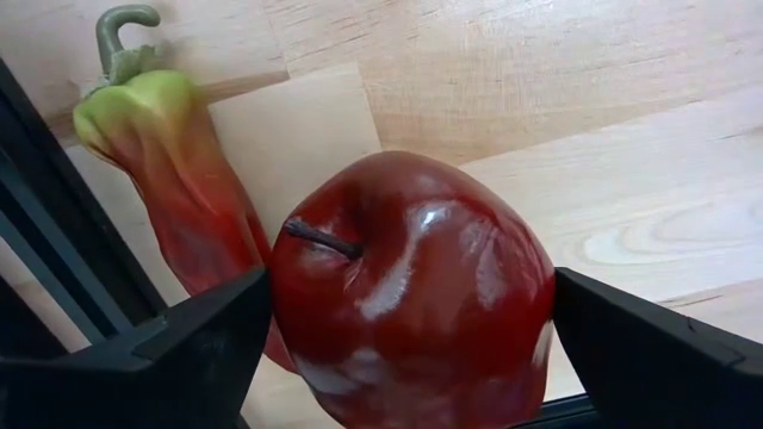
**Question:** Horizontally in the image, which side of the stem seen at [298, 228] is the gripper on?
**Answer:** Right

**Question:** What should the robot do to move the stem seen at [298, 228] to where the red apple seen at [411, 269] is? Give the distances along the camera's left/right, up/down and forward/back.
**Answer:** 2.8 cm right; 0.9 cm down; 1.2 cm back

